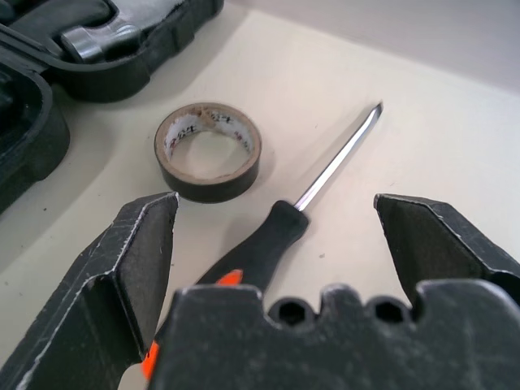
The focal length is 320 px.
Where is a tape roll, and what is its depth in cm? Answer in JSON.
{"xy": [192, 119], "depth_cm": 16.6}
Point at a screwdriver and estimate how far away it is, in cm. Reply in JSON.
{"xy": [252, 262], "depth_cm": 12.4}
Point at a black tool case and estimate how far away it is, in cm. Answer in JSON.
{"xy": [35, 62], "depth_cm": 15.6}
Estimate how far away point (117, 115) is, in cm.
17.6
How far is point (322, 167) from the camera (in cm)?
17.2
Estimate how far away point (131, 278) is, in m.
0.063
